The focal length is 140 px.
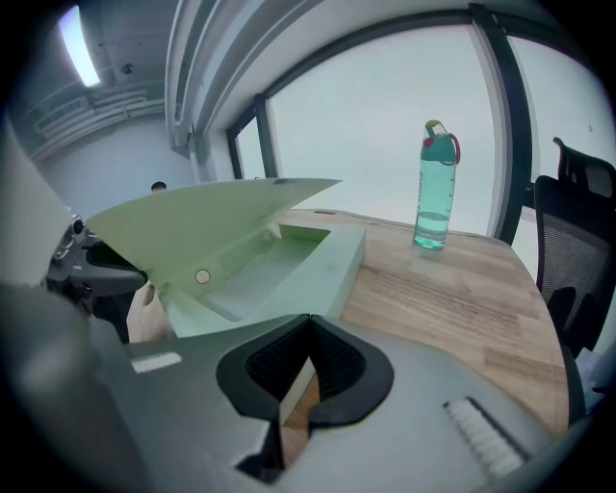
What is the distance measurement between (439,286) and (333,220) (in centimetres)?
40.9

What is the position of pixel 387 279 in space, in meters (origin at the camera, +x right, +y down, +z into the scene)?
(0.130, 0.062, 0.223)

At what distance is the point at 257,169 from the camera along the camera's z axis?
1.532 m

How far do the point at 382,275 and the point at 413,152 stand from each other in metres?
0.706

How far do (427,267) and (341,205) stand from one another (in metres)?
0.838

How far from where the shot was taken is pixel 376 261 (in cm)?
27.2

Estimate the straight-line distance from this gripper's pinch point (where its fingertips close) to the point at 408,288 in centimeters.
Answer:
18.5

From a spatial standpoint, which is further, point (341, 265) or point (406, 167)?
point (406, 167)

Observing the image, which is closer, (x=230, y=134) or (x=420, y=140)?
(x=420, y=140)

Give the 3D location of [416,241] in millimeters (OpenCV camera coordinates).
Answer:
(254, -5, 302)

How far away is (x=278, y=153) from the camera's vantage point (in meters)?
1.233

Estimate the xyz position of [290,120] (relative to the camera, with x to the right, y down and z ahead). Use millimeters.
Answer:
(-165, -1007, 977)

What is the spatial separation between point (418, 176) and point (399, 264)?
61.9cm

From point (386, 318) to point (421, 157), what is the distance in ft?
1.049

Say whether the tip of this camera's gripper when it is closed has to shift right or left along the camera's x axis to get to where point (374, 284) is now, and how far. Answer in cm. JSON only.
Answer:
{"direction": "right", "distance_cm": 11.1}

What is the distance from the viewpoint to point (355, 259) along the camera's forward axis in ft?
0.688

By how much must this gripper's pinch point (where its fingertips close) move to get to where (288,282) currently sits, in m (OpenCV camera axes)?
(-0.018, -0.009, 0.051)

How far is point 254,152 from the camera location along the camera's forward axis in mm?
1432

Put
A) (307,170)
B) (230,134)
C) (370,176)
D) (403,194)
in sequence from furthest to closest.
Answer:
1. (230,134)
2. (307,170)
3. (370,176)
4. (403,194)

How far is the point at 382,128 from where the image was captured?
0.598m

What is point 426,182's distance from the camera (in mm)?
239

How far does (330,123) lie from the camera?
78.2 centimetres

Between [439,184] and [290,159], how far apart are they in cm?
121.1

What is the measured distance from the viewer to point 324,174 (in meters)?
0.990

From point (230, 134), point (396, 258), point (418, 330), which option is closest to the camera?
point (418, 330)

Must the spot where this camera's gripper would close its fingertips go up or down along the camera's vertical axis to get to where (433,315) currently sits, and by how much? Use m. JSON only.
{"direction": "down", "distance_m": 0.043}

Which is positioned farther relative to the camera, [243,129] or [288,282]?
[243,129]
